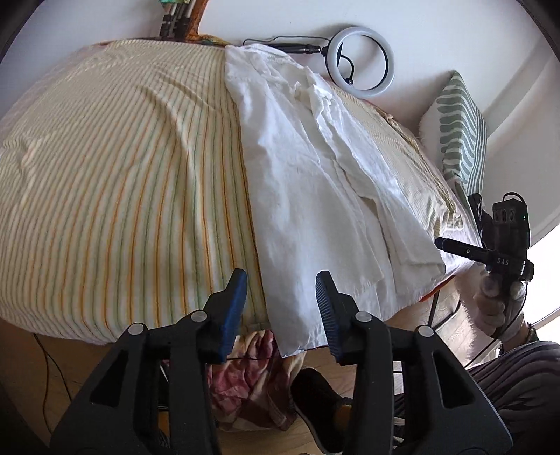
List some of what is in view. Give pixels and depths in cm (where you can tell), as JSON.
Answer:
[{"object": "shoe", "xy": [315, 403], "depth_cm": 32.4}, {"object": "striped bed cover", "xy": [123, 168], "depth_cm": 13.5}, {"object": "ring light", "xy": [364, 63]}, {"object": "white shirt", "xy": [308, 182], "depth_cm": 20.0}, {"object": "green patterned pillow", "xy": [459, 130]}, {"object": "patterned cloth", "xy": [252, 378], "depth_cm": 37.5}]

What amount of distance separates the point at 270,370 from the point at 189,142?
461mm

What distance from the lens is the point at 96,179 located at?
0.120 m

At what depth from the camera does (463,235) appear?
1.339ft

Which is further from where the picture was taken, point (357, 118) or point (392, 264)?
point (357, 118)

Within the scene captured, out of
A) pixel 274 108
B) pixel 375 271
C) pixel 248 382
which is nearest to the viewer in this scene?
pixel 375 271

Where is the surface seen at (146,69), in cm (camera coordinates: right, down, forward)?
(-20.7, -23.7, 22.3)

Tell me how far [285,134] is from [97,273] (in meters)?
0.224

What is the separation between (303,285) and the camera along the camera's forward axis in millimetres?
142

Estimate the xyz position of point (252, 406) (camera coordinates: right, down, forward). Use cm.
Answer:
(-5.9, 39.5, 33.3)

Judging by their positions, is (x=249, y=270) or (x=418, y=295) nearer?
(x=249, y=270)

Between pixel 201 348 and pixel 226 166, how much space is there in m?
0.152

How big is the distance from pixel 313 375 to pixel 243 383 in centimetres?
16.2

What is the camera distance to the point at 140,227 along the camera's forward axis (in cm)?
12.2

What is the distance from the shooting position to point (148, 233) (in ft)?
0.400

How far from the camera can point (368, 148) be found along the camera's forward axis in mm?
311

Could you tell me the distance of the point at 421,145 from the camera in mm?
672

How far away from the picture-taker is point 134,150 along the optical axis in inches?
5.81
